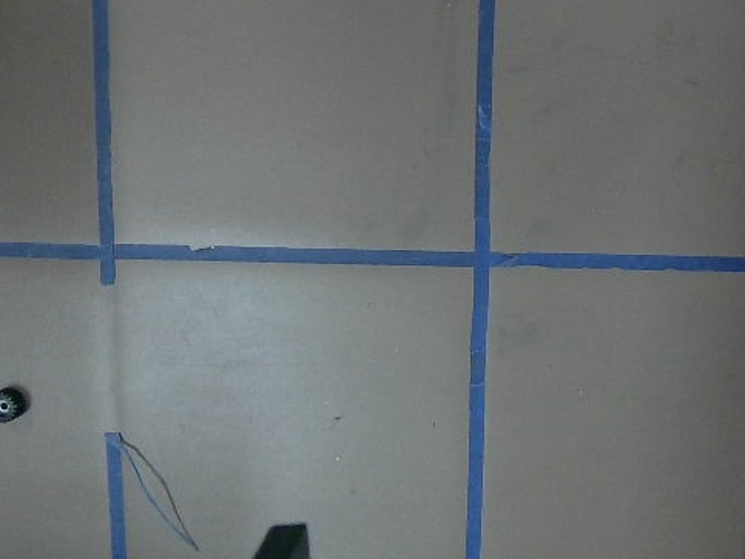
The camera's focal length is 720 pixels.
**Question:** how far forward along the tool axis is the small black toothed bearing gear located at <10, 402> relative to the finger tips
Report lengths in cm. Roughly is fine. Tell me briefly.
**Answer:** 31cm ahead.

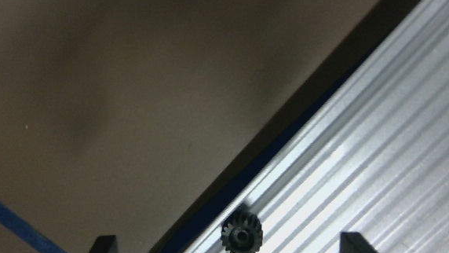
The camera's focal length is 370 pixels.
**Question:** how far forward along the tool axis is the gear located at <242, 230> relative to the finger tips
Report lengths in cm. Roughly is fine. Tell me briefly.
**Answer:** 3cm ahead.

